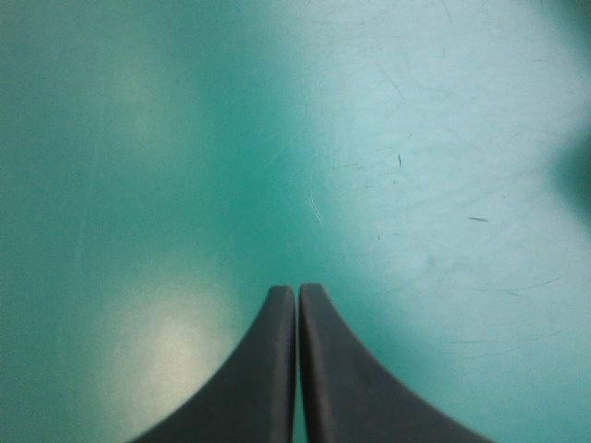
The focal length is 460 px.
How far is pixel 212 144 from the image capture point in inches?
10.45

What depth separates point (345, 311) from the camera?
230 mm

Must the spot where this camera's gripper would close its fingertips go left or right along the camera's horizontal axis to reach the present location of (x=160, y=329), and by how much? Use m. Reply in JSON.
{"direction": "left", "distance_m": 0.072}

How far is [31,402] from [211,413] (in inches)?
9.40

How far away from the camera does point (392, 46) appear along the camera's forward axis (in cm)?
26.1

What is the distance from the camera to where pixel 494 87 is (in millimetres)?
245

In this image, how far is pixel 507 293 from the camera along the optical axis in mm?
220

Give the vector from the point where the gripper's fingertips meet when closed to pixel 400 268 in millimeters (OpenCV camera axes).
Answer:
(53, 4, 111)

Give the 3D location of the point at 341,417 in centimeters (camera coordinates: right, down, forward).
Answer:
(0.7, 3.0, 6.3)

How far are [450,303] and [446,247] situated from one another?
27mm

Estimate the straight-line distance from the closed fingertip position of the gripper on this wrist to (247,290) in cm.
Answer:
12.6

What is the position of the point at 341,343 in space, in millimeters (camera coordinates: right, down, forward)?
(9, 27, 86)

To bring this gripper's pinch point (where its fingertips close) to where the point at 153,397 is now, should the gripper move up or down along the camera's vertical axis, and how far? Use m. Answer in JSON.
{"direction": "down", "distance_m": 0.072}

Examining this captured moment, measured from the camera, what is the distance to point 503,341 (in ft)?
0.705

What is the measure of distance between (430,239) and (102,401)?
19.1cm

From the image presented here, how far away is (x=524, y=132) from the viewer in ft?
0.778

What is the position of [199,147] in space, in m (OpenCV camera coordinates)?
(-0.054, -0.030, 0.267)

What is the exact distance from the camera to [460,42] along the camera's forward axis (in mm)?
255

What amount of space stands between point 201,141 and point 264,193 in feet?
0.166

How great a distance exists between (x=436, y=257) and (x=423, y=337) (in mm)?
39

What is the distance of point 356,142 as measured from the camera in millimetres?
250

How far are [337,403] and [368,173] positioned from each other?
0.186 m
